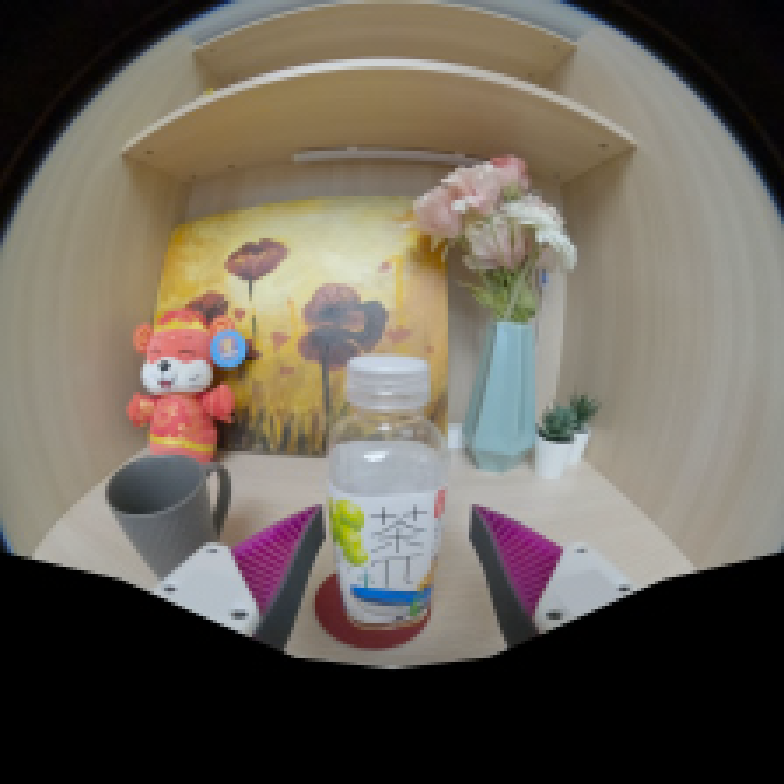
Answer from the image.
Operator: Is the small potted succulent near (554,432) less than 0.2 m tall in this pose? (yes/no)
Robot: Yes
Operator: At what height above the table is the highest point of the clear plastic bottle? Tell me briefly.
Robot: Its top is 0.184 m up.
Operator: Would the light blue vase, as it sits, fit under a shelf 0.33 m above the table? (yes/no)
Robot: Yes
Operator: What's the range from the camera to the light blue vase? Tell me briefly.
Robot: Approximately 0.370 m.
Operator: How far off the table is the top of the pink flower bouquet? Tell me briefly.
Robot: Its top is 0.399 m up.
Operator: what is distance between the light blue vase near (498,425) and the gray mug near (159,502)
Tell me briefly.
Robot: That's roughly 0.381 m.
